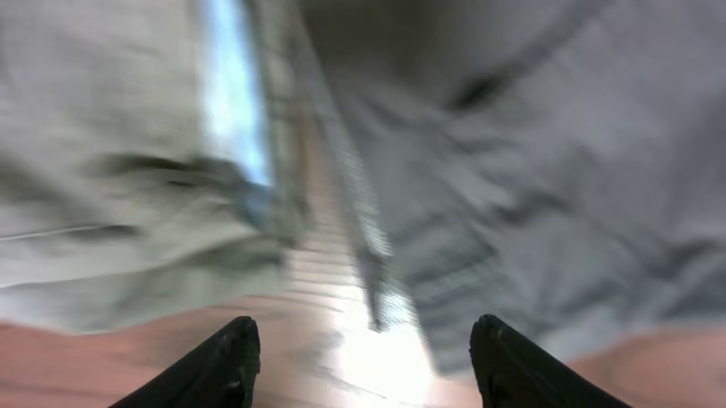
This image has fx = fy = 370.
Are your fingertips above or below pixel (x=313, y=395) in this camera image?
Above.

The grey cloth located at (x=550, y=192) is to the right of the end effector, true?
Yes.

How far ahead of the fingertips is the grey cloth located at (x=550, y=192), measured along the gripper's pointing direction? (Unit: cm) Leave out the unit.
13.6

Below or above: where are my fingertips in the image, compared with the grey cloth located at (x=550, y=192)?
Below.

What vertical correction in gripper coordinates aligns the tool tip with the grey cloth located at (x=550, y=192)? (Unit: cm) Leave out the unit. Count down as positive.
2.0

